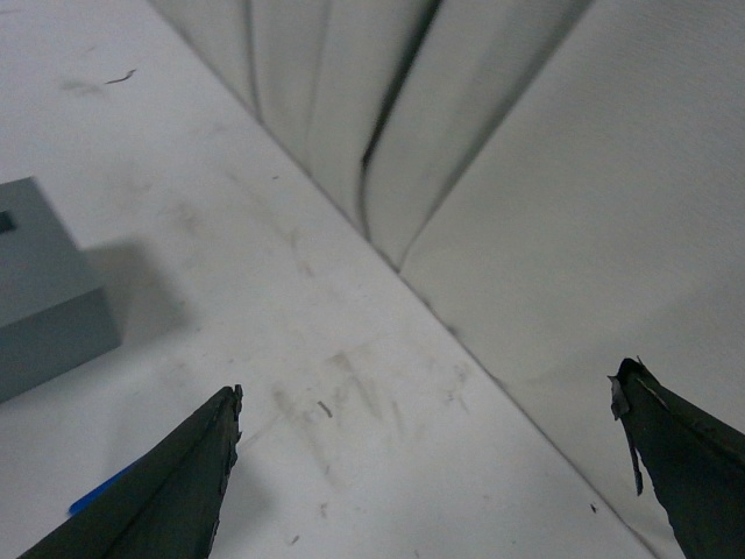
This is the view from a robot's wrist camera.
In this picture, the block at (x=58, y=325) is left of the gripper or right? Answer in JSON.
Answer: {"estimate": "left"}
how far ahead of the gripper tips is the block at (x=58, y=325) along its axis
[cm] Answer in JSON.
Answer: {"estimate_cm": 13.5}
